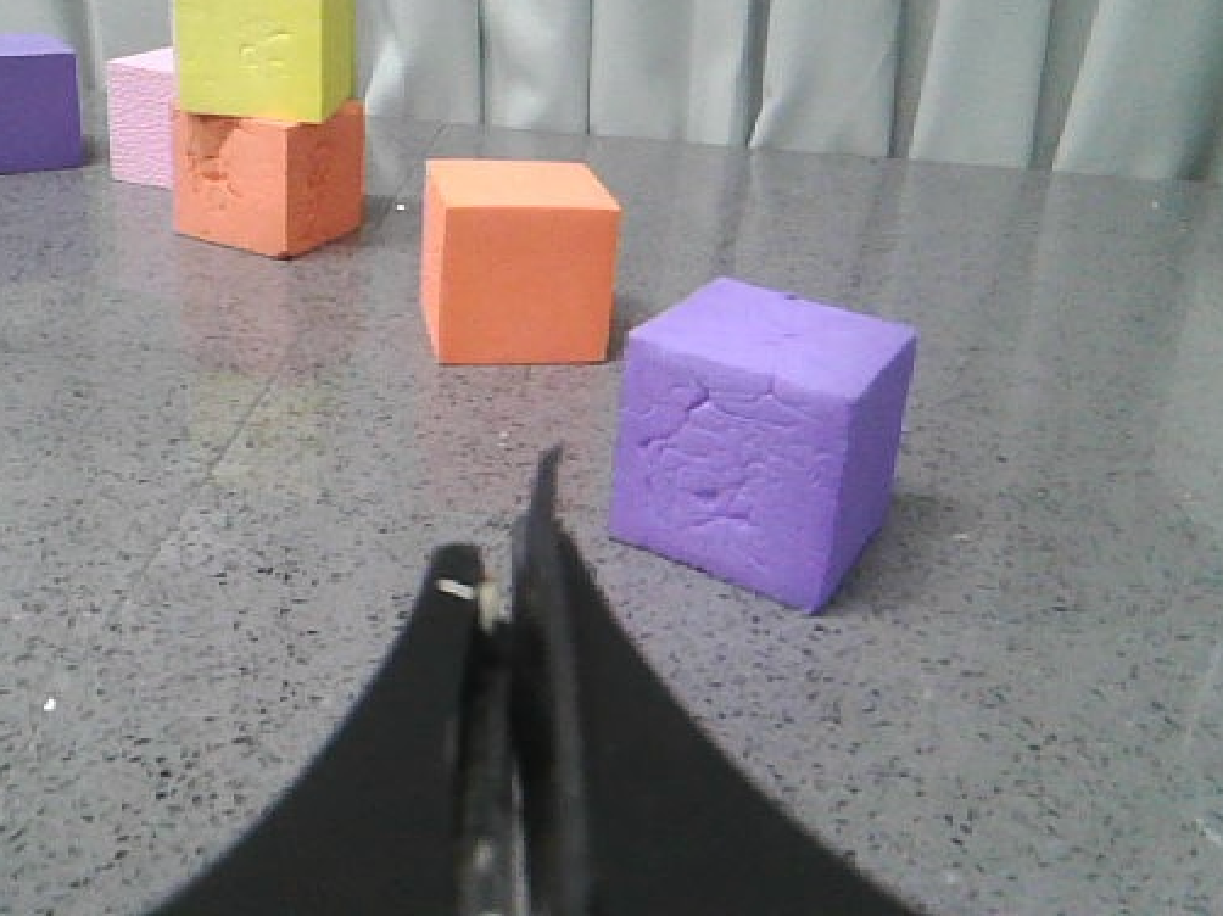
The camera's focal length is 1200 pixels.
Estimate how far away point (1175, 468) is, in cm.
38.4
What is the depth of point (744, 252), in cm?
56.7
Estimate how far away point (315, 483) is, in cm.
34.3
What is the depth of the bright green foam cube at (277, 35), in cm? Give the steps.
Actual size ≈ 7.3 cm
Edges: (174, 35), (352, 35)
Size in the image = 352 − 174 = 178 px
Depth = focal length × actual size ÷ size in the image = 1200 × 7.3 ÷ 178 = 49.2 cm
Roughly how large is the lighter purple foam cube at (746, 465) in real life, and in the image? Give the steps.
Actual size ≈ 7.9 cm
Edges: (718, 575), (791, 295)
Size in the image = √((791 − 718)² + (575 − 295)²) = 289 px
